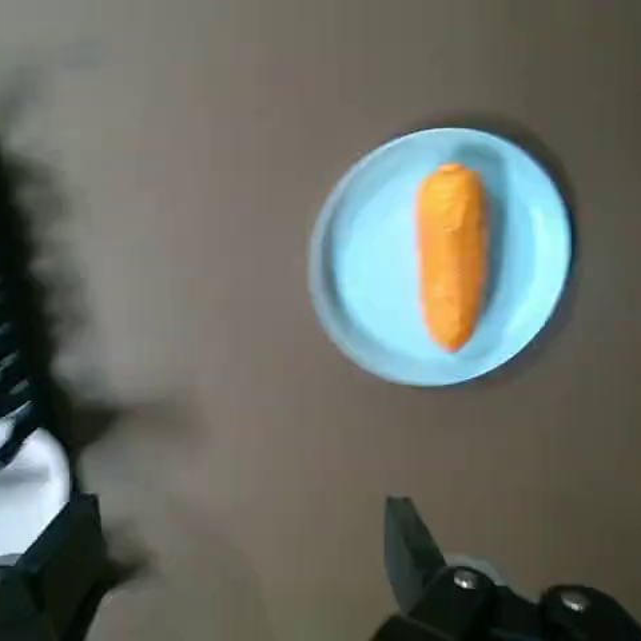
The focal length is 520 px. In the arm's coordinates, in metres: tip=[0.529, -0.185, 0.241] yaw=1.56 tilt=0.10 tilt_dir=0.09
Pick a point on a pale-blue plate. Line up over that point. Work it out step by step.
Pale-blue plate: at (379, 307)
Where the gripper would land: (260, 323)
Error right in the image ≈ 0.092 m
Error up in the image ≈ 0.011 m
Image right, in the arm's axes = (cos(yaw), sin(yaw)) = (cos(1.56), sin(1.56)) = (0.011, 1.000)
Image up, in the arm's axes = (-sin(yaw), cos(yaw)) = (-1.000, 0.011)
Move = error right × image right + error up × image up = 0.092 × (0.011, 1.000) + 0.011 × (-1.000, 0.011) = (-0.010, 0.092) m
New position = tip + move = (0.529, -0.185) + (-0.010, 0.092) = (0.519, -0.093) m
Distance to move = √((-0.010)² + 0.092²) = 0.093 m
Lined up before the move (within 0.02 m)? 0.093 ≥ 0.02, so no
